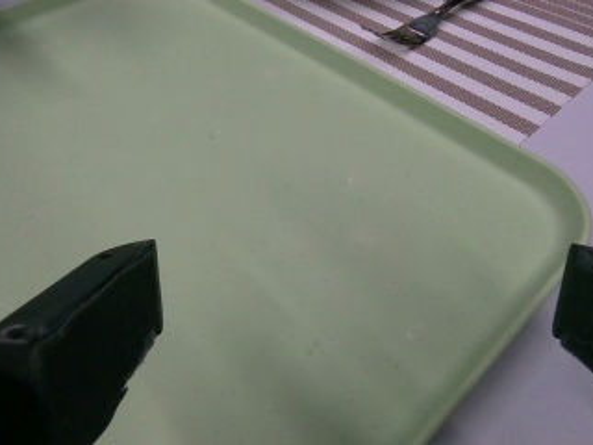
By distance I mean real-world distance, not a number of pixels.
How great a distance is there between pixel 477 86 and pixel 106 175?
20.9cm

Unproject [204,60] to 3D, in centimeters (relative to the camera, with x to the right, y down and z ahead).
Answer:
(-5.9, -10.5, 26.2)

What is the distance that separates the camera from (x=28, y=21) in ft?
1.009

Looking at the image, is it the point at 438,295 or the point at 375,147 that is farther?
the point at 375,147

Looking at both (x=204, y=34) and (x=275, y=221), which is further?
(x=204, y=34)

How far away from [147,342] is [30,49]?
29.4 cm

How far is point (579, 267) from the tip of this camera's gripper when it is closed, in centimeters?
5.4

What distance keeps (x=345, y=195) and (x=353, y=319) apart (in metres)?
0.060

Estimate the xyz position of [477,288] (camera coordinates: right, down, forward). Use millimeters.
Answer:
(69, 25, 151)

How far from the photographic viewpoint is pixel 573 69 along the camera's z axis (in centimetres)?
23.3

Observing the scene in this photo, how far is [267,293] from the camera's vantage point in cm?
15.9

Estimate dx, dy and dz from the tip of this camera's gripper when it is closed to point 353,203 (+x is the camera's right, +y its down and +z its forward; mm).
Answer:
(11, -15, 70)

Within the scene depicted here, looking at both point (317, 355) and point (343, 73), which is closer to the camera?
point (317, 355)

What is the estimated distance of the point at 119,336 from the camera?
7.3 cm

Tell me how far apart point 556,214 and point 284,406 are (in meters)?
0.136

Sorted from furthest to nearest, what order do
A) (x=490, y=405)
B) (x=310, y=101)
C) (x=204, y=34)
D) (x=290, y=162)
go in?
(x=204, y=34) > (x=310, y=101) > (x=290, y=162) > (x=490, y=405)

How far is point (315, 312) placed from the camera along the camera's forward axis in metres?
0.152

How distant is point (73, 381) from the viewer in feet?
0.205

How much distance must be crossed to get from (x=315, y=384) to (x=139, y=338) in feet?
0.245

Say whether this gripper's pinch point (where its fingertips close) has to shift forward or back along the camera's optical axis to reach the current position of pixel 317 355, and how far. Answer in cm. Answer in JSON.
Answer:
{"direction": "forward", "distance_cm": 3.0}

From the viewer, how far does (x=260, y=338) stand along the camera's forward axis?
5.82 inches

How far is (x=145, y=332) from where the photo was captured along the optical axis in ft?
0.268

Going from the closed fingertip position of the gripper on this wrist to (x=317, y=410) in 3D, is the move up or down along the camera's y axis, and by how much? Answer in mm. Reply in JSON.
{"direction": "down", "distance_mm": 55}

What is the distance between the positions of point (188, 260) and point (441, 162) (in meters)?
0.126

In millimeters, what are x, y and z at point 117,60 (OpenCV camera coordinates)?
(-117, -107, 270)

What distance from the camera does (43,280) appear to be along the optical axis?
0.563 feet

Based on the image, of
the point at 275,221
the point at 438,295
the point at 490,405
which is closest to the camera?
the point at 490,405
